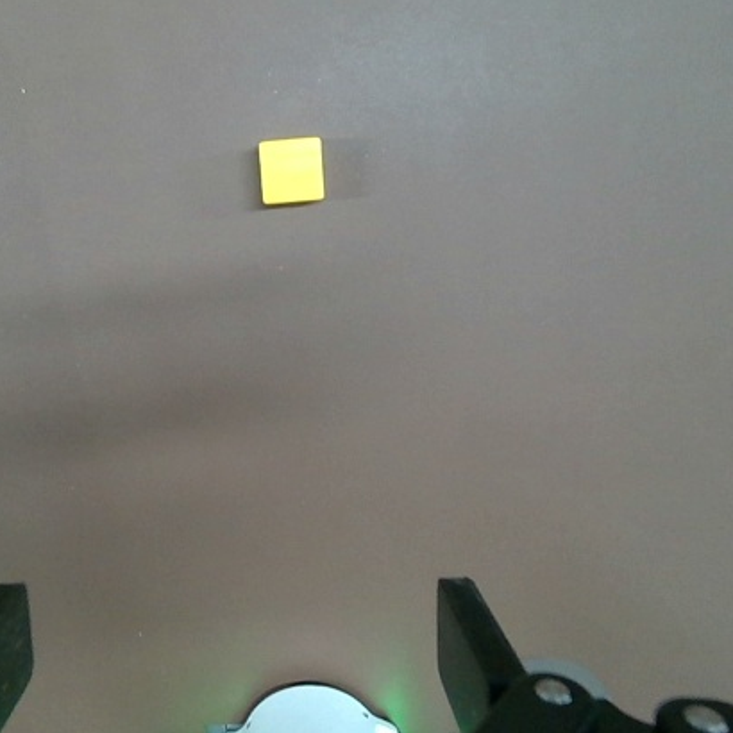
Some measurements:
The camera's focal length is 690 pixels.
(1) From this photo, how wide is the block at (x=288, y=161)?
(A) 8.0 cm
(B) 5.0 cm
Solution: (B)
